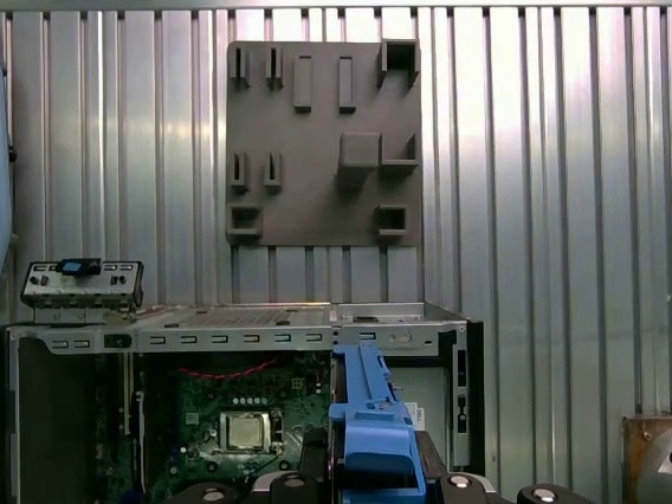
How far off is the spot at pixel (x=214, y=464) from whoever took this picture?
a. 23.7 centimetres
b. 95.9 centimetres
c. 47.7 centimetres
c

What depth does the camera see the spot at pixel (x=357, y=368) at?
a. 19.5 centimetres
b. 10.6 centimetres
a

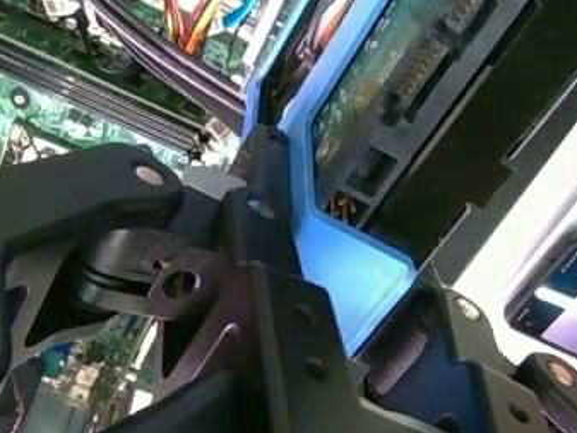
How far off is the spot at pixel (x=172, y=118) from whoever took this picture?
a. 12.1 centimetres
b. 37.9 centimetres
c. 21.4 centimetres
d. 67.2 centimetres
b

What depth does the camera see the spot at pixel (x=333, y=125) at?
a. 14.6 centimetres
b. 8.6 centimetres
a

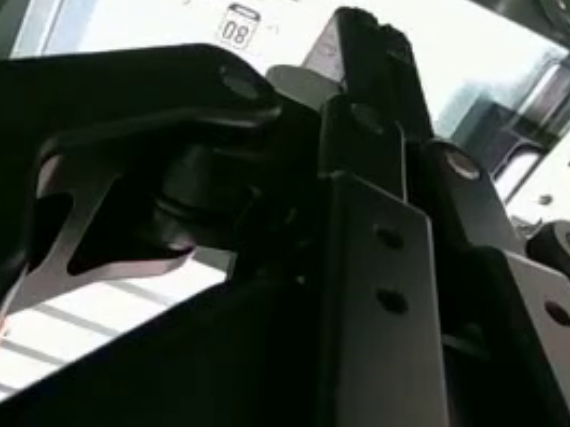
How far off is the spot at pixel (x=510, y=33) from whoever took this picture?
a. 21.6 centimetres
b. 11.8 centimetres
a

What depth does the camera see the spot at pixel (x=348, y=126) at?
a. 6.0 centimetres
b. 23.6 centimetres
c. 11.9 centimetres
c

